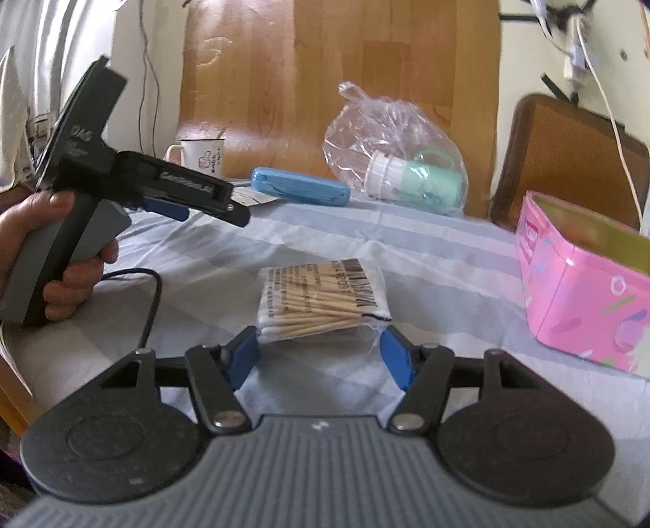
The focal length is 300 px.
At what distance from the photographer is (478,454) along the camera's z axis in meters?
0.043

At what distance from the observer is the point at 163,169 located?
168 millimetres

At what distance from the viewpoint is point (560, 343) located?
151mm

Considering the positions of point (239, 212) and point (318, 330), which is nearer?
point (318, 330)

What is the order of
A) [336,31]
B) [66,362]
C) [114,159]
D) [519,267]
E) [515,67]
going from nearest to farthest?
[66,362] < [114,159] < [519,267] < [515,67] < [336,31]

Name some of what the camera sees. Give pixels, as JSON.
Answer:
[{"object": "open pink Macaron tin", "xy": [585, 280]}]

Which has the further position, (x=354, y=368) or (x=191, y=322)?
(x=191, y=322)

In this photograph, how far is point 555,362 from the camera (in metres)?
0.145

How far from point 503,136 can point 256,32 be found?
0.567m

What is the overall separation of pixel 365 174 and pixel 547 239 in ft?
1.102

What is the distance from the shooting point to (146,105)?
708 mm

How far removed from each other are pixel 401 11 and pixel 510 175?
1.233ft

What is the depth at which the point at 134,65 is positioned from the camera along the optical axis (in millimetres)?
610

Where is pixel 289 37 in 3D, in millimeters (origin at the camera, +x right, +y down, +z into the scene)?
(-59, -471, 511)

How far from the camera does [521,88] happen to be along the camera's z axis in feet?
1.304

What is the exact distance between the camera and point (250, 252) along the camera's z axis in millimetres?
264

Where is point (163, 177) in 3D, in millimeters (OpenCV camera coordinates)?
(-98, -53, 170)

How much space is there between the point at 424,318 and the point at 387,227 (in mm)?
181
